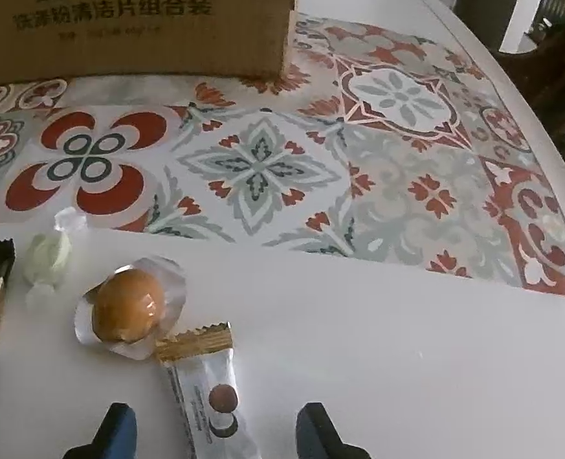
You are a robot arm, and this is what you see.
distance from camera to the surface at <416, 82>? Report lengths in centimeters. 28.3 cm.
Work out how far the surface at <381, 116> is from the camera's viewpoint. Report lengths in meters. 0.242 m.
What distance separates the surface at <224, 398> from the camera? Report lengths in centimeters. 11.5 cm.
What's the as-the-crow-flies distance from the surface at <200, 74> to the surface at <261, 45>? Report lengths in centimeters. 4.7 cm.
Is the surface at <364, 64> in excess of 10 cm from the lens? Yes.
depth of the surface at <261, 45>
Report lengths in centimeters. 22.7 cm.
